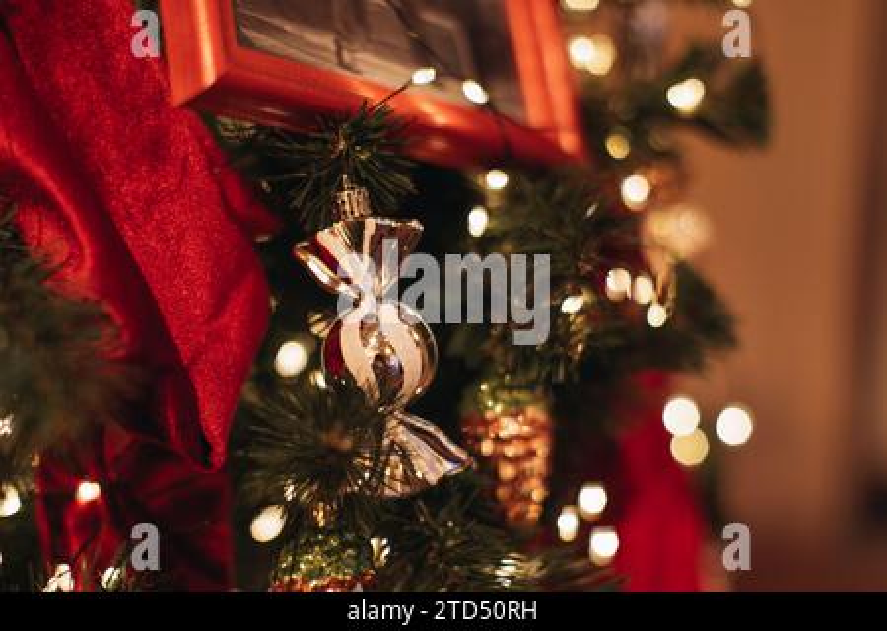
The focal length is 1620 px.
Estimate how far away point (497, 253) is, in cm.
62.9
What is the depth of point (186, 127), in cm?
57.2
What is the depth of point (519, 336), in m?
0.616
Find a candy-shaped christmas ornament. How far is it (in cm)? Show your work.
Pixel: (381, 334)
Edge pixels: (345, 180), (424, 488)
Size in the image = sqrt((424 - 345)**2 + (488 - 180)**2) = 318 px
Physical size ~ 11.0 cm
Depth = focal length * physical size / size in the image = 1620 * 11.0 / 318 = 56.0 cm
